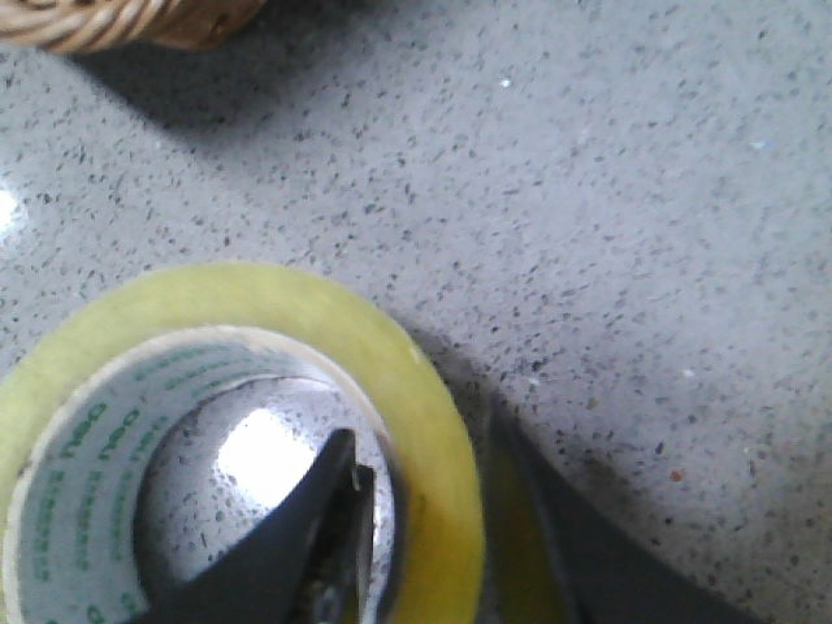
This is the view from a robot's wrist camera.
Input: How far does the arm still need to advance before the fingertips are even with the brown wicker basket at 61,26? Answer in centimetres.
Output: 5
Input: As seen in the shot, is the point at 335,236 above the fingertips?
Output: yes
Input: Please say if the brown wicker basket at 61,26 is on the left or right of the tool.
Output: left
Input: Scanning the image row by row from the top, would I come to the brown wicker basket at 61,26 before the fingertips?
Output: yes
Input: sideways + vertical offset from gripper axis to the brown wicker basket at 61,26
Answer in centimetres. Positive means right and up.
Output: (-8, 8)
